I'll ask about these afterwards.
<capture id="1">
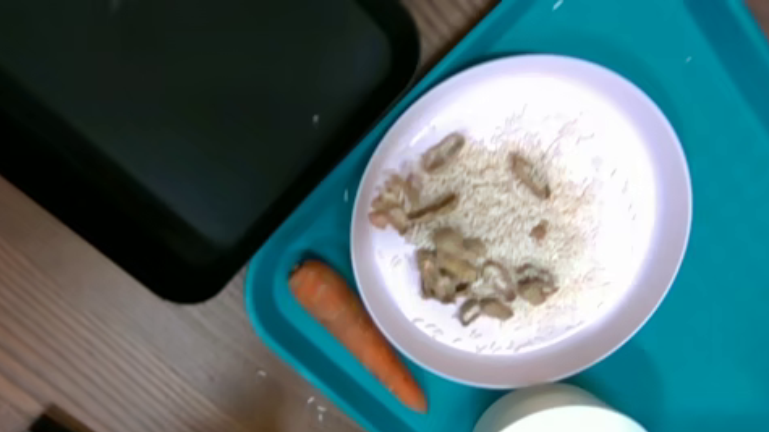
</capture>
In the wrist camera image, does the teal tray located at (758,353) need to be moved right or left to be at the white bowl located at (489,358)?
left
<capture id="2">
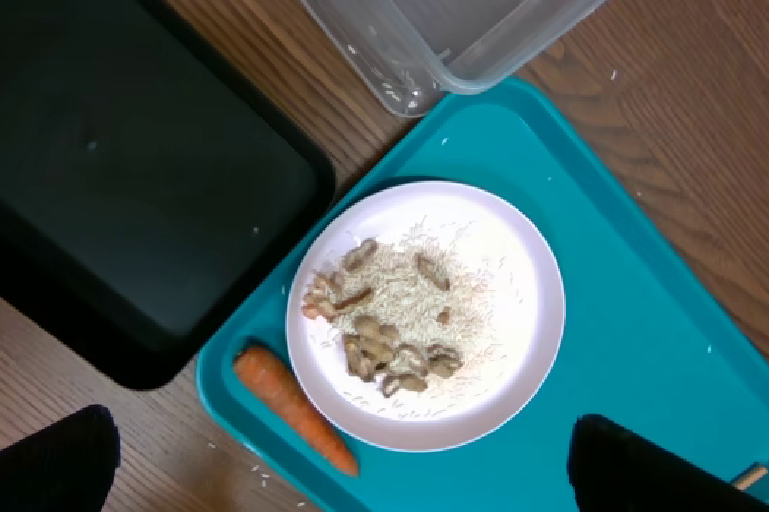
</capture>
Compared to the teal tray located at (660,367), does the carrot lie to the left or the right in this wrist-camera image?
left
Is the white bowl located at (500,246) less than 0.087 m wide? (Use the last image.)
No.
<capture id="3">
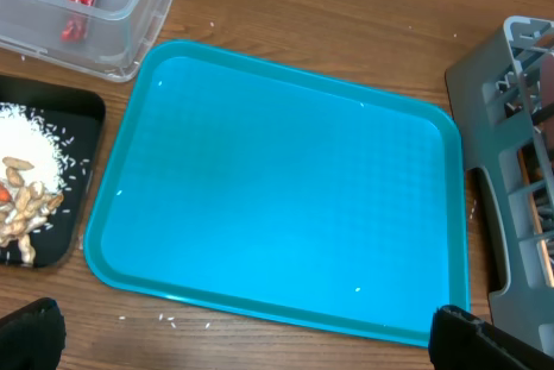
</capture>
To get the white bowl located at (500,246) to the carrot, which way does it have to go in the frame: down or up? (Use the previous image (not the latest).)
down
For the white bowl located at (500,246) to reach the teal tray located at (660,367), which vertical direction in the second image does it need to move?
down
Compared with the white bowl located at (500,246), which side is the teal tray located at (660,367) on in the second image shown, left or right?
right
